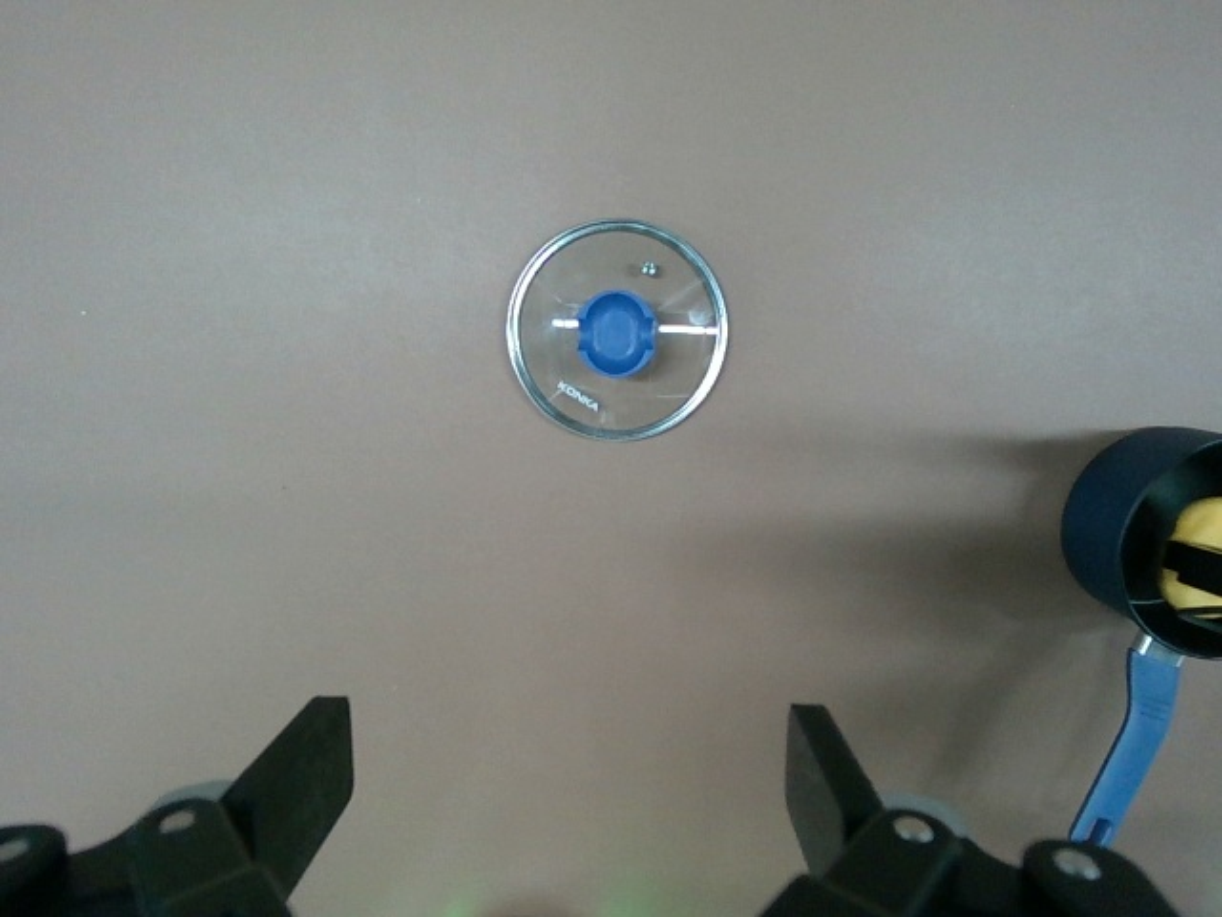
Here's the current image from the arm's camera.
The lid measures 173 mm across.
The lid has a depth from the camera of 528 mm.
